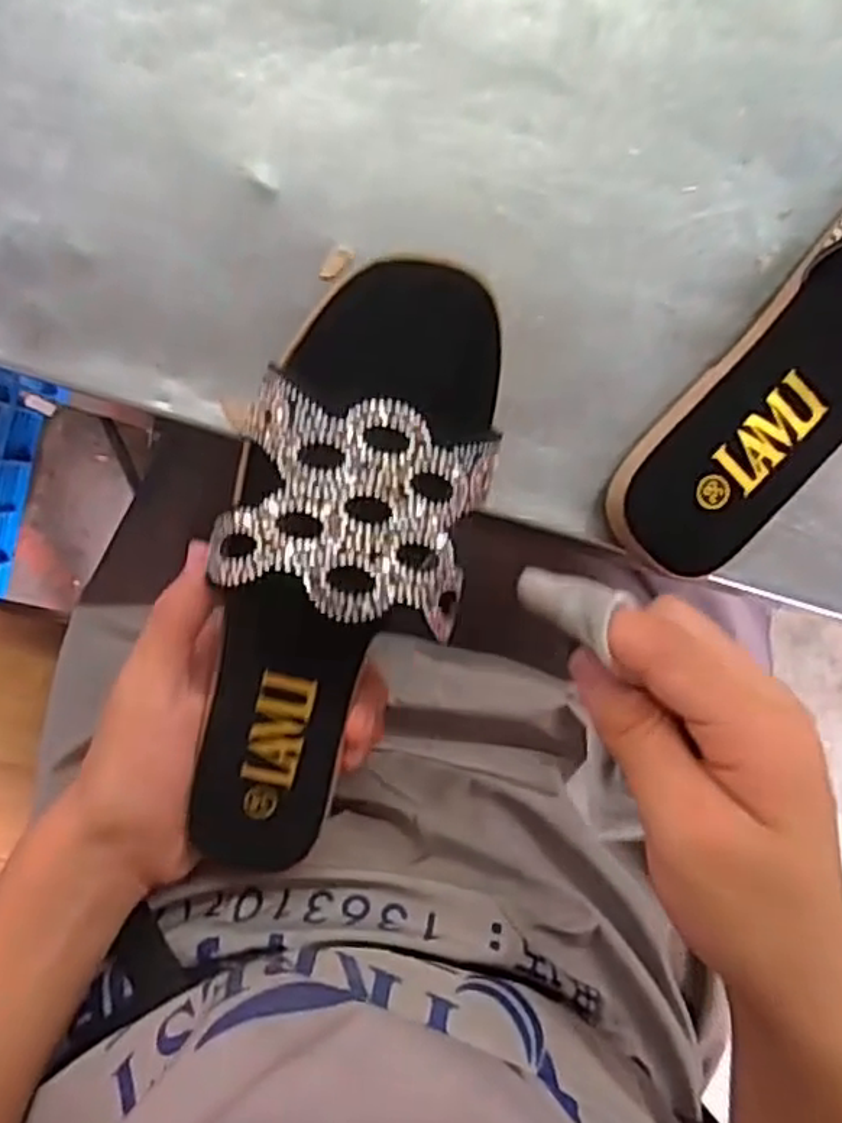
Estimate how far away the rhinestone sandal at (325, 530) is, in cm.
31.1
